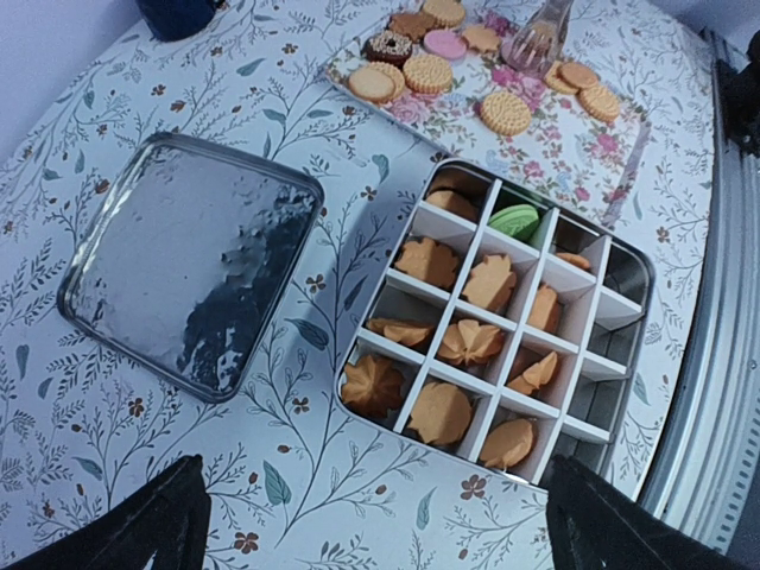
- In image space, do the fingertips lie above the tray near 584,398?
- no
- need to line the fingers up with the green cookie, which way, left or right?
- right
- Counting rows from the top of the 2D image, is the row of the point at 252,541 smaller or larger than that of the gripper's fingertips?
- larger
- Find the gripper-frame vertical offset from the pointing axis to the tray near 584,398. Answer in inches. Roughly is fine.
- down: 4 inches
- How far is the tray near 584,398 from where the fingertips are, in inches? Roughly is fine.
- ~9 inches
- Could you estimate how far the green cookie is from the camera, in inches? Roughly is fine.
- ~11 inches
